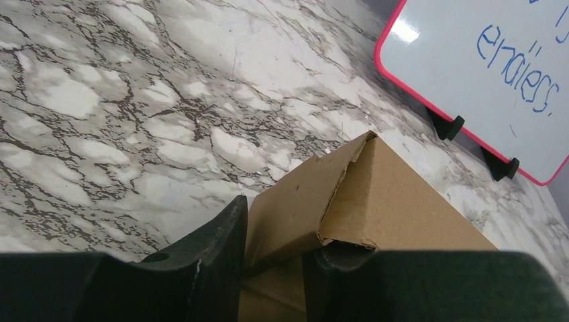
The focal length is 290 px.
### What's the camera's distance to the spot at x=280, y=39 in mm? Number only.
267

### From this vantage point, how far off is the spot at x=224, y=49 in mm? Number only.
218

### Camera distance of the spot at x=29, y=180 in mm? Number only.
117

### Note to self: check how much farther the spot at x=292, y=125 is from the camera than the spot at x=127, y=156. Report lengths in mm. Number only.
82

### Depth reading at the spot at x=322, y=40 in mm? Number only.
312

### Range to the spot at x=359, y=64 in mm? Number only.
341

